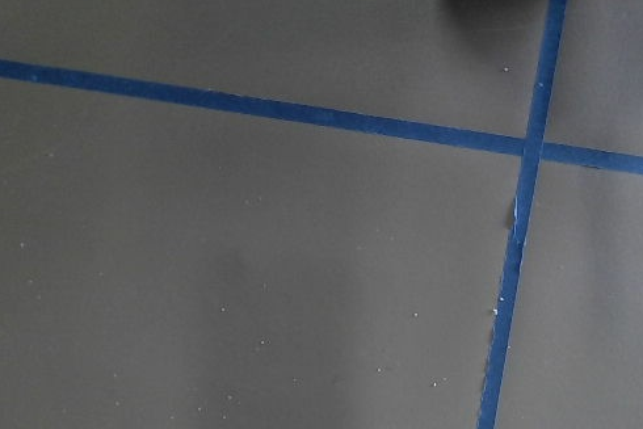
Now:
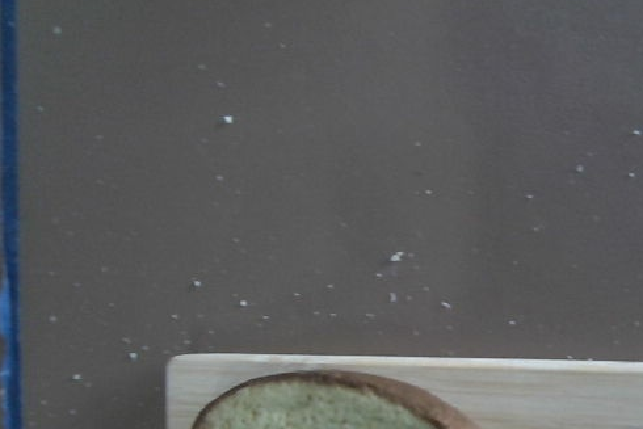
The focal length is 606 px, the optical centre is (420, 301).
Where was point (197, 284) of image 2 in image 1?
out of view
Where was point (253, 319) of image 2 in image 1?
out of view
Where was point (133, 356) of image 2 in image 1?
out of view
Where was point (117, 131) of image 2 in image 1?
out of view
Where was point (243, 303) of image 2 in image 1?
out of view
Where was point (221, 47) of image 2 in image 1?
out of view
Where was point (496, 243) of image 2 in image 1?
out of view
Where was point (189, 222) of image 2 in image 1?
out of view
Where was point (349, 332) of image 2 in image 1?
out of view
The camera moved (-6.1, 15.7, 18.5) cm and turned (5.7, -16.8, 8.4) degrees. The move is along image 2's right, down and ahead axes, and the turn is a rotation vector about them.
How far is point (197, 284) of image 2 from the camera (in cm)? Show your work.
Match in image 1: out of view, so can't triangulate
Estimated depth: about 24.4 cm
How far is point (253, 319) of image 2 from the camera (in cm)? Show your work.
Match in image 1: out of view, so can't triangulate
Estimated depth: about 23.6 cm
